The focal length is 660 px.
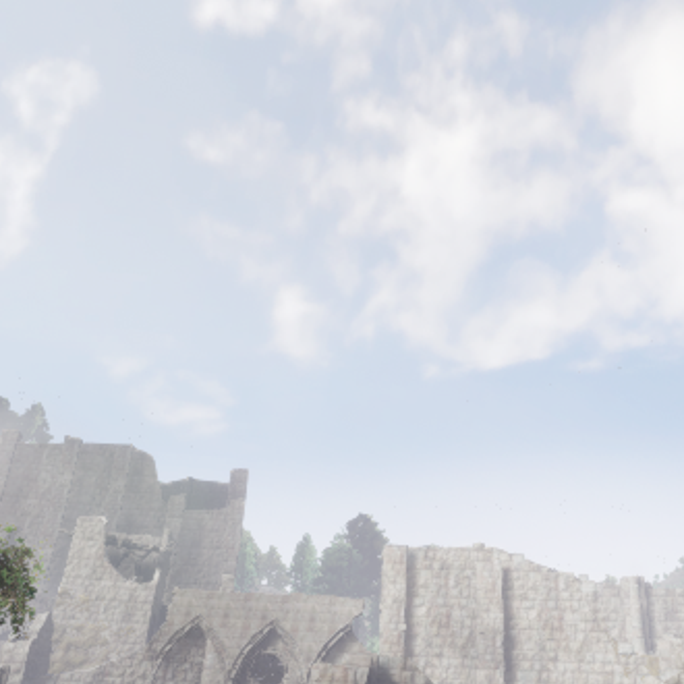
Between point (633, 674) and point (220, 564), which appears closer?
point (633, 674)

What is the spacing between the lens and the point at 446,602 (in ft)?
113

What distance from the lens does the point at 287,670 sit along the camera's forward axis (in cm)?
3408

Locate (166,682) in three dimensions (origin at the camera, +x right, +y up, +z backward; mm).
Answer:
(-8716, -17581, -34083)

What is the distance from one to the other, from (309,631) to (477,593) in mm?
9009

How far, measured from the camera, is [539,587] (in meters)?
33.8

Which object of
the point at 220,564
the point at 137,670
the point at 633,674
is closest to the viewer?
the point at 633,674

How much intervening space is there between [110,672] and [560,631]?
74.7 feet

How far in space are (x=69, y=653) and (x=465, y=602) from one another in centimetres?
2588

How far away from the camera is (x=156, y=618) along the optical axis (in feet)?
158

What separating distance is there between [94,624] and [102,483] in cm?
1539

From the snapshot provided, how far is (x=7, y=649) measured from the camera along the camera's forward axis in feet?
110

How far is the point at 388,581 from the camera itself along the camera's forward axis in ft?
115

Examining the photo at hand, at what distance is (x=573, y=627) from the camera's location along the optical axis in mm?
32593

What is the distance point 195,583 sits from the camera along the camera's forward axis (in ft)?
180

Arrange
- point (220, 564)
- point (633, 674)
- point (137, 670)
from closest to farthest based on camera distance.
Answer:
point (633, 674), point (137, 670), point (220, 564)

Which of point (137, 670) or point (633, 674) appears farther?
point (137, 670)

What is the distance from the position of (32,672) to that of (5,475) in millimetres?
23741

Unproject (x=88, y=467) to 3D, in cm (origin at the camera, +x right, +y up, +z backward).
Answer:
(-2121, -1110, -5774)

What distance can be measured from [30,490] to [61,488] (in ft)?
8.07

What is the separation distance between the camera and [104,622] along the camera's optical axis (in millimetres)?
44037

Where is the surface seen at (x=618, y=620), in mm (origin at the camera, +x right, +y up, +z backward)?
(17648, -17970, -40476)
